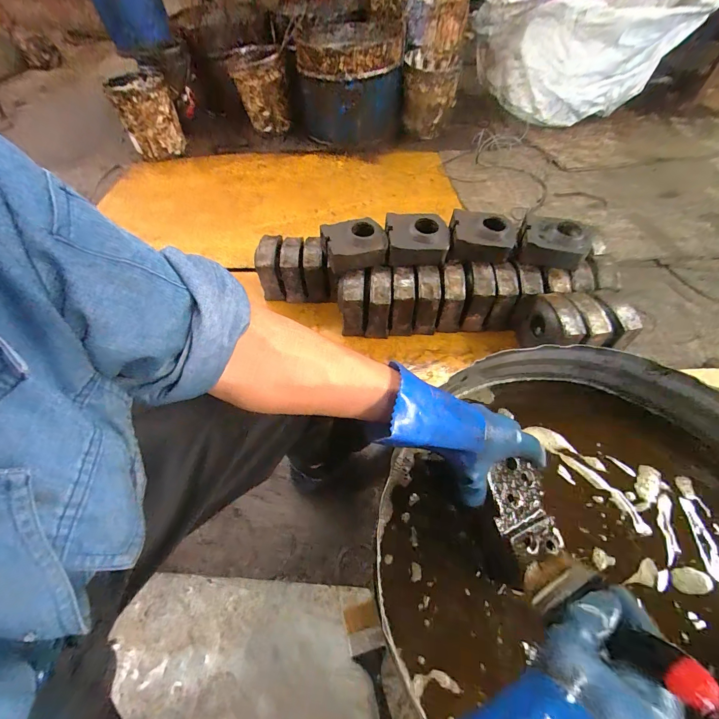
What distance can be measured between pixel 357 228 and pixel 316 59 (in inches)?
46.50

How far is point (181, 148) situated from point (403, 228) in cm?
169.3

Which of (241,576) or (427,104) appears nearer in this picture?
(241,576)

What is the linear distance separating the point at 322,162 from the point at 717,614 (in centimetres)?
216.3

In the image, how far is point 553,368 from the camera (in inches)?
23.61

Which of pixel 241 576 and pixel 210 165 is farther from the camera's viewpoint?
pixel 210 165

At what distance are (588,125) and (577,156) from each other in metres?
0.534

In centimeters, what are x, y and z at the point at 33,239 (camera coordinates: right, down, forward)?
(-17.8, -6.5, 18.7)

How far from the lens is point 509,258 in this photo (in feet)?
3.417

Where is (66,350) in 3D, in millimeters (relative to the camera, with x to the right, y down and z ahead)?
(-184, -5, 215)

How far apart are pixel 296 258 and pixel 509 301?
67.8 centimetres

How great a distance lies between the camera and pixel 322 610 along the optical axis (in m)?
0.656

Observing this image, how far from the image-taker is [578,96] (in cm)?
182.1

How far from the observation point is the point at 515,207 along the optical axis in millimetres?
1572

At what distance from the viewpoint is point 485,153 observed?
71.44 inches

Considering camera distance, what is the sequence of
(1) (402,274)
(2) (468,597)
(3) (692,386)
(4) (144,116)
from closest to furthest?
(2) (468,597) < (3) (692,386) < (1) (402,274) < (4) (144,116)

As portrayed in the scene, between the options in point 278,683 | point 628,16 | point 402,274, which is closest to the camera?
point 278,683

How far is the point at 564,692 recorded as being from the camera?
0.221 meters

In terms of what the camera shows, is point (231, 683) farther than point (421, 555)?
Yes

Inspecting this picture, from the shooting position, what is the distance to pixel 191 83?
199.2 cm

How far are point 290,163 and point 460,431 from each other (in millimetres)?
1913

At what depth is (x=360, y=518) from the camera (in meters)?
0.781

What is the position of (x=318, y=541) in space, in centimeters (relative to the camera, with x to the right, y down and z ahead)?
(-9.1, 40.2, 75.7)
